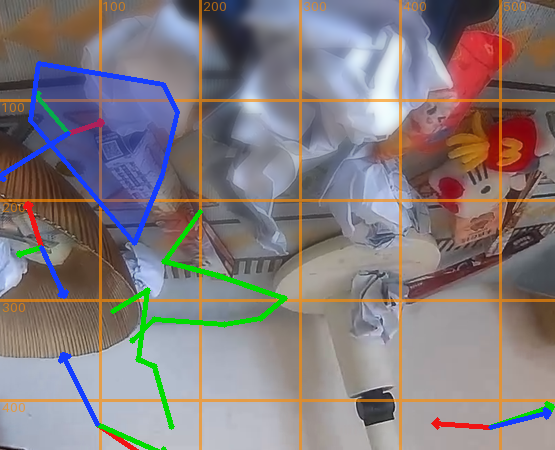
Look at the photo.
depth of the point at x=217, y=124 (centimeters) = 19.0
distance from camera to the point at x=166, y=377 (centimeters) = 42.0
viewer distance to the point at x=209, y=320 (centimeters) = 45.7
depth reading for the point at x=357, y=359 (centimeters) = 37.4
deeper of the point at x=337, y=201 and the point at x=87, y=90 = point at x=337, y=201
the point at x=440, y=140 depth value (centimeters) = 21.9
